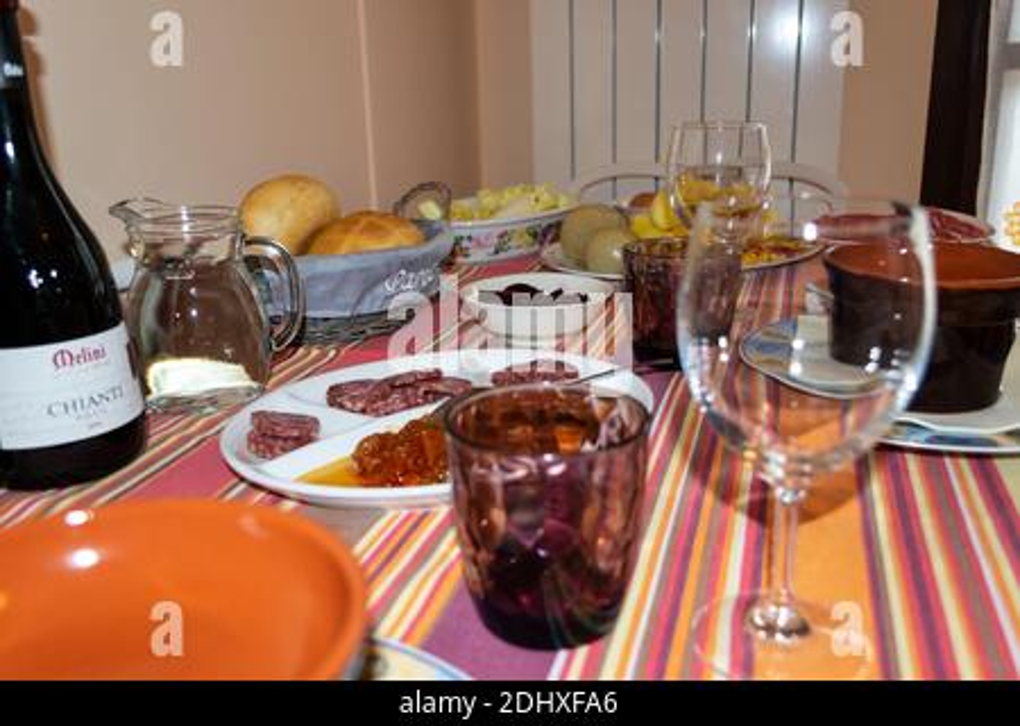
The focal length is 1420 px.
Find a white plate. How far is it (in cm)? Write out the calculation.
Pixel: (366, 427)
Edges: (230, 463), (638, 377)
Apparent size = sqrt((638 - 230)^2 + (463 - 377)^2) = 417 px
Real size: about 25.4 cm
Depth = focal length * real size / apparent size = 1420 * 25.4 / 417 = 86.5 cm
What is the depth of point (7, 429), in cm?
80.9
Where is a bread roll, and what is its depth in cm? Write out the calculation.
Pixel: (366, 234)
Edges: (313, 239), (420, 230)
Apparent size = sqrt((420 - 313)^2 + (239 - 230)^2) = 107 px
Real size: about 8.4 cm
Depth = focal length * real size / apparent size = 1420 * 8.4 / 107 = 111.5 cm
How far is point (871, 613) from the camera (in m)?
0.699
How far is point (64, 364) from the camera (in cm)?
80.8
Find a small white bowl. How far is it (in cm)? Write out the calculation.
Pixel: (538, 314)
Edges: (468, 309), (610, 298)
Apparent size = sqrt((610 - 468)^2 + (309 - 298)^2) = 142 px
Real size: about 11.0 cm
Depth = focal length * real size / apparent size = 1420 * 11.0 / 142 = 110.0 cm
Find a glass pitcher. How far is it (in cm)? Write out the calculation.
Pixel: (205, 305)
Edges: (180, 207), (230, 404)
Apparent size = sqrt((230 - 180)^2 + (404 - 207)^2) = 203 px
Real size: about 13.7 cm
Depth = focal length * real size / apparent size = 1420 * 13.7 / 203 = 95.8 cm
